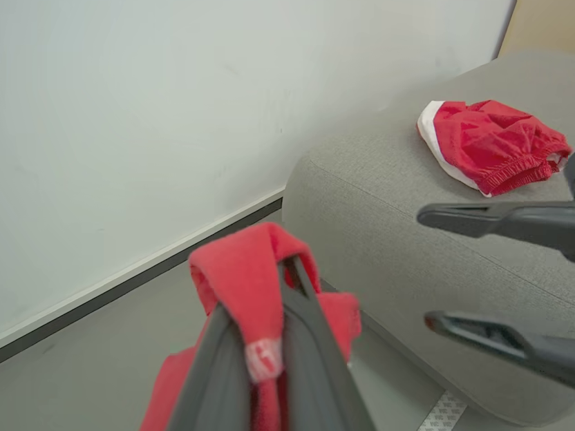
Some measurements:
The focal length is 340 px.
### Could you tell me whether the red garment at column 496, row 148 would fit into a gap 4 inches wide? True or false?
False

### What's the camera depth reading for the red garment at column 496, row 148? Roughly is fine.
18 inches

